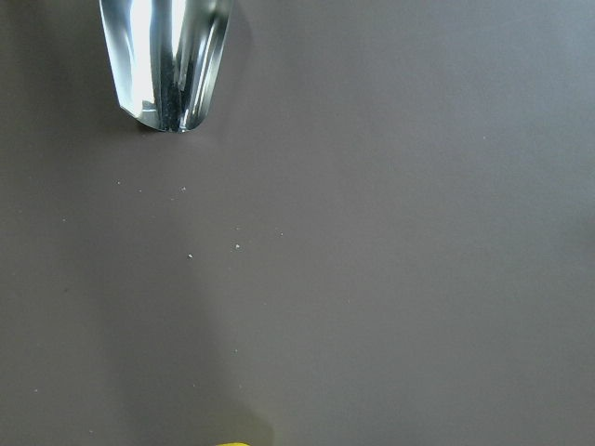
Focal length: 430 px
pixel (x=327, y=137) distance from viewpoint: 14in
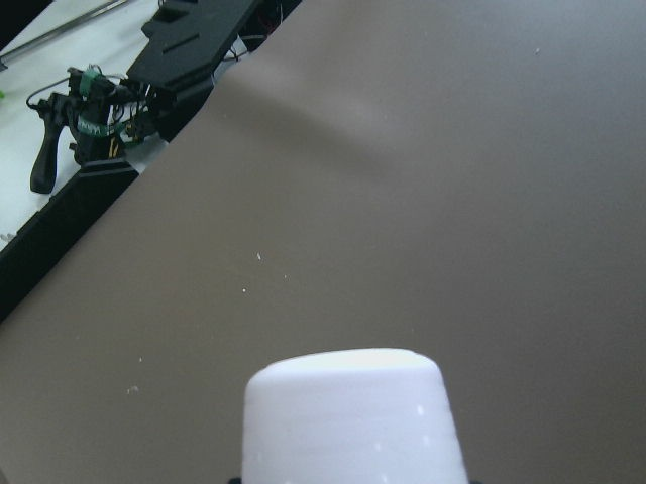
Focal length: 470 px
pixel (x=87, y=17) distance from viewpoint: 33in
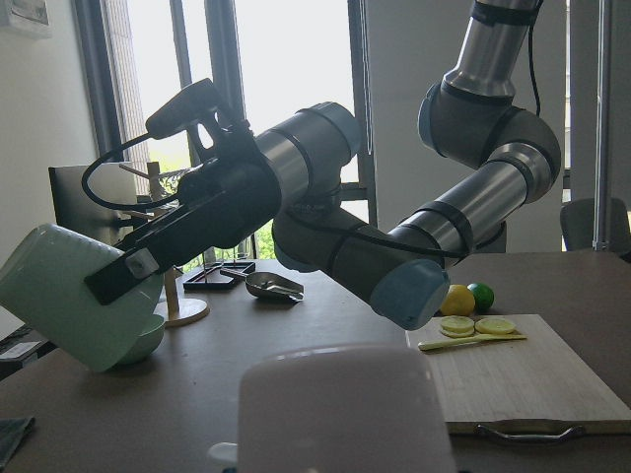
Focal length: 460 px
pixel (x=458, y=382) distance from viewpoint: 24in
